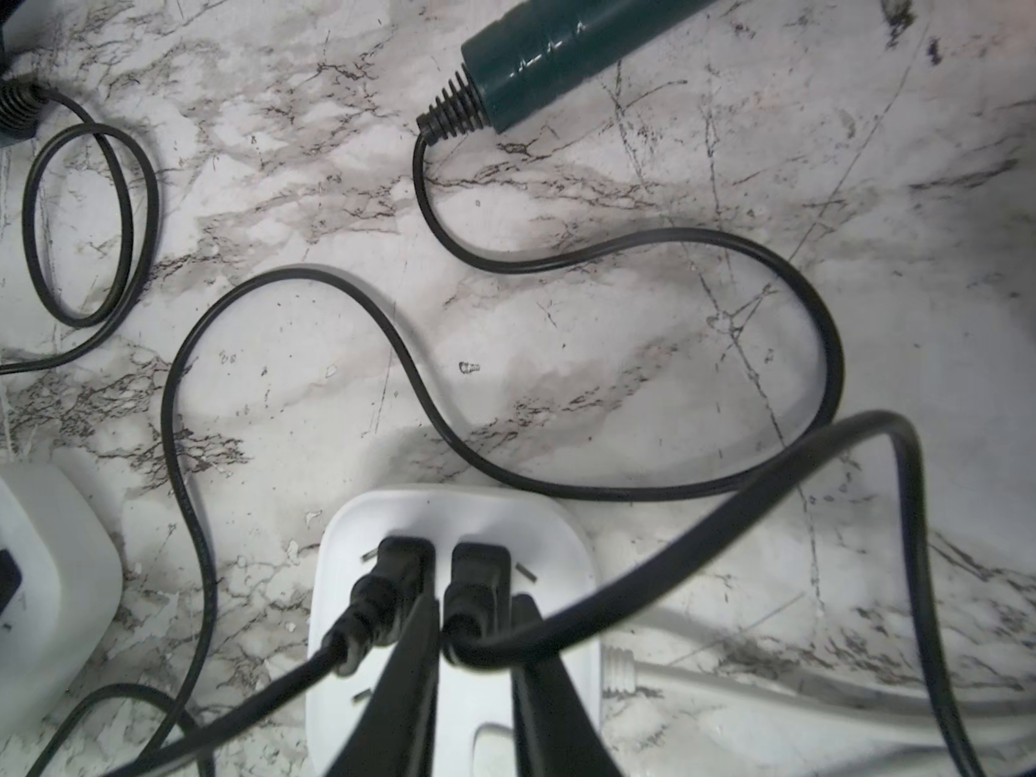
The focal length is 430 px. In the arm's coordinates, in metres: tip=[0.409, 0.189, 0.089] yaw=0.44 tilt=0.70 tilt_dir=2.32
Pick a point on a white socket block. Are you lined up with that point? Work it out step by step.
White socket block: at (14, 508)
Where the gripper would land, going straight down: (478, 625)
Error right in the picture ≈ -0.225 m
Error up in the picture ≈ 0.013 m
Picture right, in the arm's axes = (cos(yaw), sin(yaw)) = (cos(0.44), sin(0.44)) = (0.905, 0.426)
Picture up, in the arm's axes = (-sin(yaw), cos(yaw)) = (-0.426, 0.905)
Move = error right × picture right + error up × picture up = -0.225 × (0.905, 0.426) + 0.013 × (-0.426, 0.905) = (-0.209, -0.084) m
Target = tip + move = (0.409, 0.189) + (-0.209, -0.084) = (0.200, 0.105) m
Distance to move = √((-0.209)² + (-0.084)²) = 0.225 m
Lined up (within 0.02 m)? 0.225 ≥ 0.02, so no
